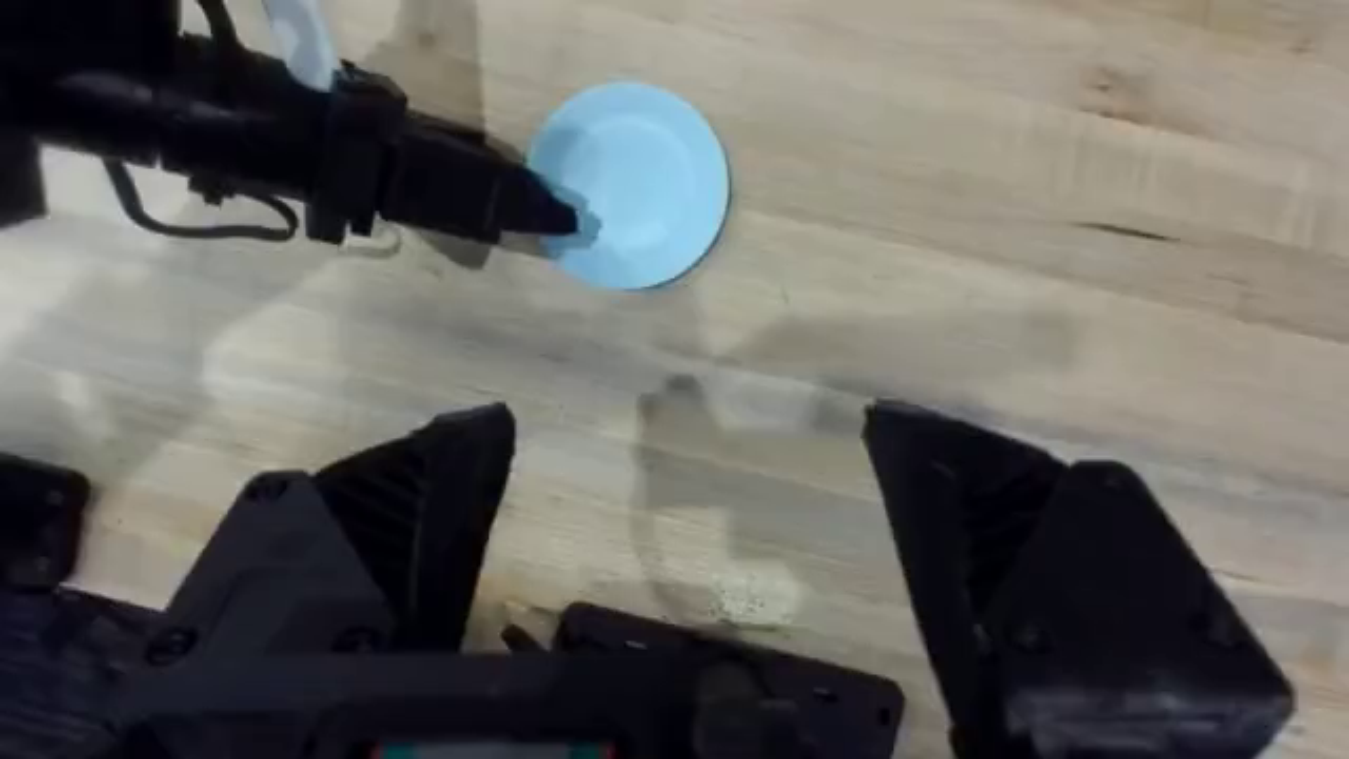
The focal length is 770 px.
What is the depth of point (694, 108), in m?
0.43
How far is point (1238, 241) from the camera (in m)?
0.42
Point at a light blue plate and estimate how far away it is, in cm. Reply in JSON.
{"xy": [624, 150], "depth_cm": 43.1}
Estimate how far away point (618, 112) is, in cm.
42.9
